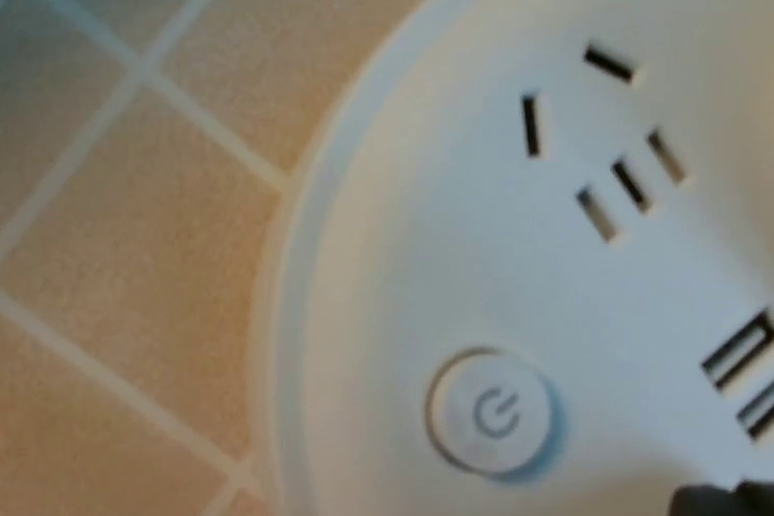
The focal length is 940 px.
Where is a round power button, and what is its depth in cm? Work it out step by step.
Location: (488, 410)
Endpoints: (427, 413), (551, 413)
Span in the image = 551 − 427 = 124 px
True span ≈ 1.6 cm
Depth = focal length × true span / span in the image = 940 × 1.6 / 124 = 12.1 cm
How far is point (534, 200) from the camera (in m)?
0.12
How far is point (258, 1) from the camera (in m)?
0.14
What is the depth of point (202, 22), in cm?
13.9
